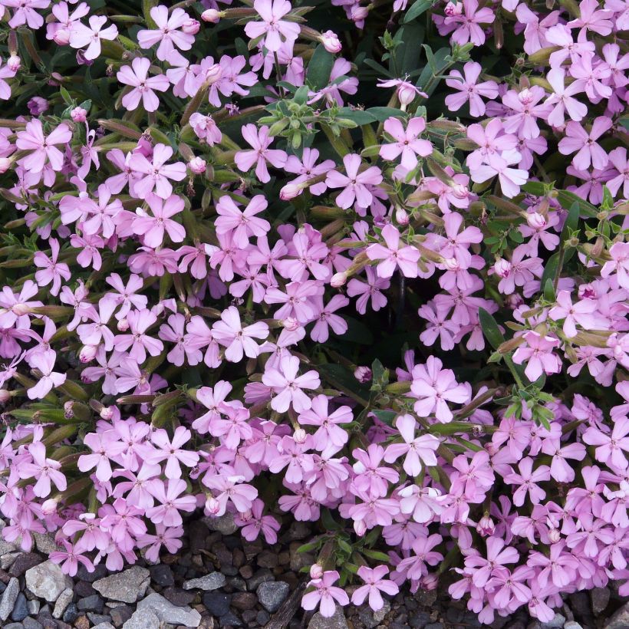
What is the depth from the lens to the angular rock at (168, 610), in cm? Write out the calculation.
Opposite edges: (141, 600), (199, 624)
True span across the view ~ 2.5 cm
Span in pixels = sqrt((199 - 141)**2 + (624 - 600)**2) = 63 px
Focal length ~ 2020 px
Depth = focal length * true span / span in pixels = 2020 * 2.5 / 63 = 80.2 cm
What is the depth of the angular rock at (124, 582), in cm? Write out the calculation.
Opposite edges: (96, 591), (149, 571)
True span across the view ~ 2.3 cm
Span in pixels = sqrt((149 - 96)**2 + (591 - 571)**2) = 57 px
Depth = focal length * true span / span in pixels = 2020 * 2.3 / 57 = 81.5 cm
